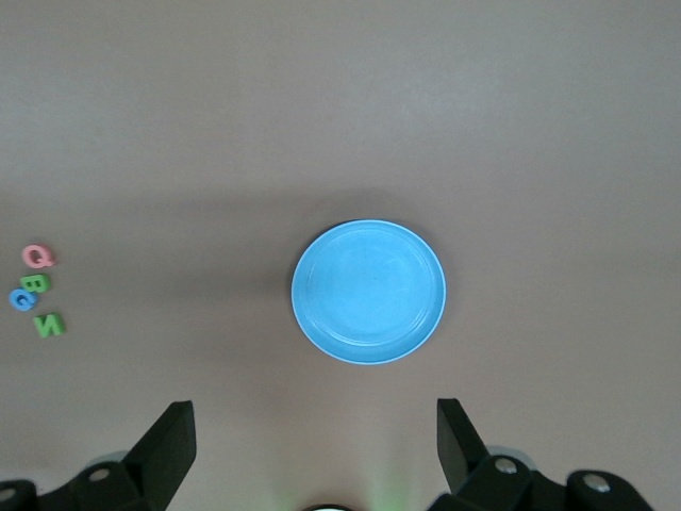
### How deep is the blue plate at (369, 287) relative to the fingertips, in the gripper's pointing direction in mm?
378

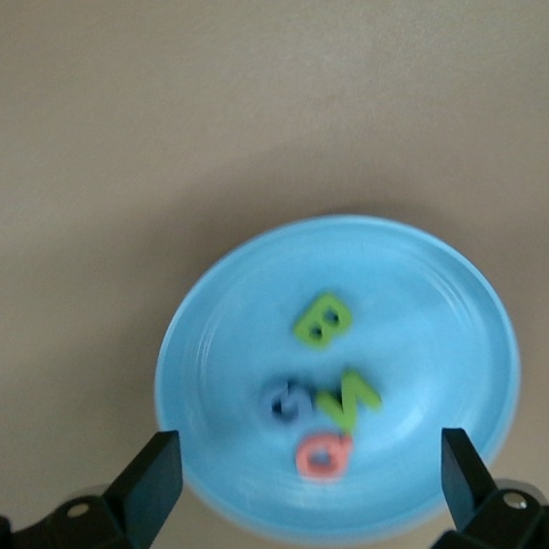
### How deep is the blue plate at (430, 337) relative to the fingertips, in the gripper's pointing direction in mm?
94

